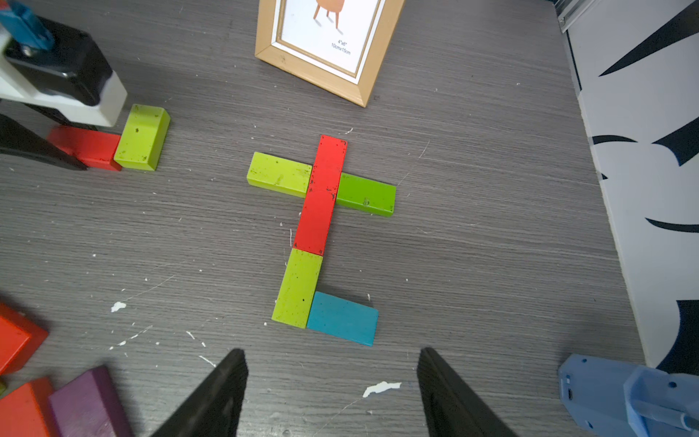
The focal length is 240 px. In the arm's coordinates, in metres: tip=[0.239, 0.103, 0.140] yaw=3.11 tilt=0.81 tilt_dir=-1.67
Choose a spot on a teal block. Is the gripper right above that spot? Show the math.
Teal block: at (338, 317)
Where the gripper would land: (326, 335)
Offset right in the image ≈ 0.010 m
Offset up in the image ≈ 0.012 m
Image right, in the arm's axes = (cos(yaw), sin(yaw)) = (cos(3.11), sin(3.11)) = (-1.000, 0.032)
Image up, in the arm's axes = (-sin(yaw), cos(yaw)) = (-0.032, -1.000)
Move = offset right × image right + offset up × image up = 0.010 × (-1.000, 0.032) + 0.012 × (-0.032, -1.000) = (-0.010, -0.012) m
Goal = tip + move = (0.239, 0.103) + (-0.010, -0.012) = (0.229, 0.091) m
Length of the move = √((-0.010)² + (-0.012)²) = 0.016 m
Lined up (within 0.02 m)? 0.016 < 0.02, so yes
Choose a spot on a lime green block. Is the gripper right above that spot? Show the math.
Lime green block: at (142, 140)
Where the gripper would land: (326, 335)
Offset right in the image ≈ -0.181 m
Offset up in the image ≈ 0.158 m
Image right, in the arm's axes = (cos(yaw), sin(yaw)) = (cos(3.11), sin(3.11)) = (-1.000, 0.032)
Image up, in the arm's axes = (-sin(yaw), cos(yaw)) = (-0.032, -1.000)
Move = offset right × image right + offset up × image up = -0.181 × (-1.000, 0.032) + 0.158 × (-0.032, -1.000) = (0.176, -0.164) m
Goal = tip + move = (0.239, 0.103) + (0.176, -0.164) = (0.415, -0.061) m
Length of the move = √(0.176² + (-0.164)²) = 0.241 m
Lined up (within 0.02 m)? 0.241 ≥ 0.02, so no
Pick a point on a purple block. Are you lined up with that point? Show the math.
Purple block: at (88, 412)
Where the gripper would land: (326, 335)
Offset right in the image ≈ -0.166 m
Offset up in the image ≈ -0.047 m
Image right, in the arm's axes = (cos(yaw), sin(yaw)) = (cos(3.11), sin(3.11)) = (-1.000, 0.032)
Image up, in the arm's axes = (-sin(yaw), cos(yaw)) = (-0.032, -1.000)
Move = offset right × image right + offset up × image up = -0.166 × (-1.000, 0.032) + (-0.047) × (-0.032, -1.000) = (0.168, 0.042) m
Goal = tip + move = (0.239, 0.103) + (0.168, 0.042) = (0.407, 0.145) m
Length of the move = √(0.168² + 0.042²) = 0.173 m
Lined up (within 0.02 m)? 0.173 ≥ 0.02, so no
